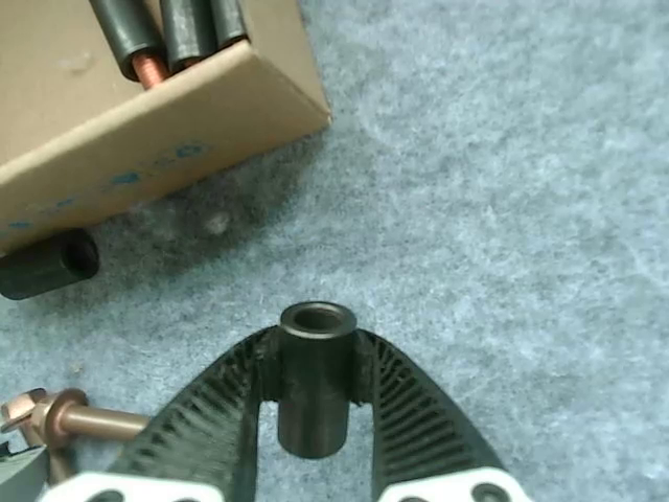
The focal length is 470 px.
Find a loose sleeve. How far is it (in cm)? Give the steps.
Location: (47, 265)
Edge pixels: (39, 242), (54, 289)
Size in the image = √((54 - 39)² + (289 - 242)²) = 49 px
Actual size ≈ 1.8 cm
Depth = focal length × actual size / size in the image = 470 × 1.8 / 49 = 17.3 cm
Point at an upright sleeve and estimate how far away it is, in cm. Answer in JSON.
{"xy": [315, 402], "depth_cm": 11.1}
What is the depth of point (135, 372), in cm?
17.2
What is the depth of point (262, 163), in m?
0.159
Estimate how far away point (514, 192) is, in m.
0.133
